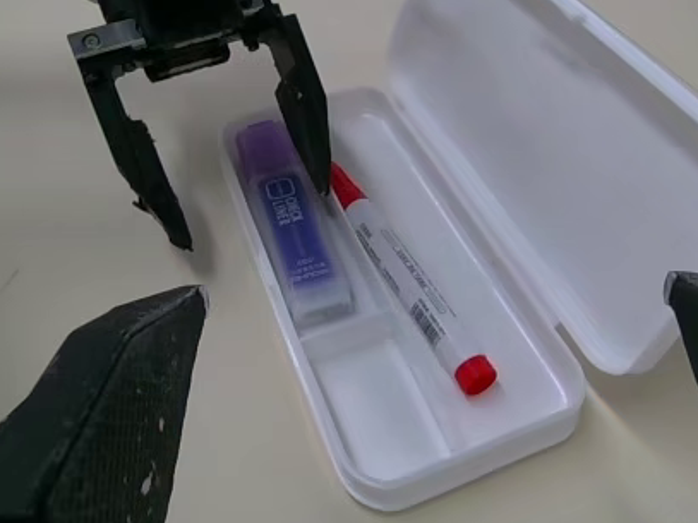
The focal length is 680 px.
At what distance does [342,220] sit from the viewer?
0.292 meters

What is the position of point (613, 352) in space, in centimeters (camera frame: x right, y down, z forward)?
(9.2, 3.2, 23.4)

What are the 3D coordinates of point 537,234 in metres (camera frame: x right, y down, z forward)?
(0.074, -0.011, 0.264)

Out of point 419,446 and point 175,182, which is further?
point 175,182

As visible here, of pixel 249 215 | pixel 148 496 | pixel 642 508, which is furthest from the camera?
pixel 249 215

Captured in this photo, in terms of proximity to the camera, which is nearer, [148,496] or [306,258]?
[148,496]

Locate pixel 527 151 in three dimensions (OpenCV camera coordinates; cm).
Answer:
(6.9, -4.3, 25.9)

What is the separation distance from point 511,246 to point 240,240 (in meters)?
0.116

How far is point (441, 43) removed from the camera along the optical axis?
0.300 m

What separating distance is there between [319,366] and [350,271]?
43 millimetres

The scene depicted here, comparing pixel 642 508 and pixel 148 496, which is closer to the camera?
pixel 148 496

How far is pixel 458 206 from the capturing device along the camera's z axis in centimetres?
29.5

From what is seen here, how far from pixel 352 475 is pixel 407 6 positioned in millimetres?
219

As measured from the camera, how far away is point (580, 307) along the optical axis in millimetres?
248

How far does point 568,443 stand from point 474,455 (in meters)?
0.036

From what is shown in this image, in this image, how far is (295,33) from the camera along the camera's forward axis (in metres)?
0.281

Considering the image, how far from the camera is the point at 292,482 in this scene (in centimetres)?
23.0

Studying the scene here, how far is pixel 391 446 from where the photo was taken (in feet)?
0.763

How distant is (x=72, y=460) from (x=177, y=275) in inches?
9.03

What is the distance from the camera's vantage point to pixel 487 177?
28.6cm

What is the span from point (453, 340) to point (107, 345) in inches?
7.52

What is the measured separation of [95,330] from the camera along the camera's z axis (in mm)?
79

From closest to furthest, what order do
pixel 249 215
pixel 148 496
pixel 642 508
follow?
pixel 148 496
pixel 642 508
pixel 249 215
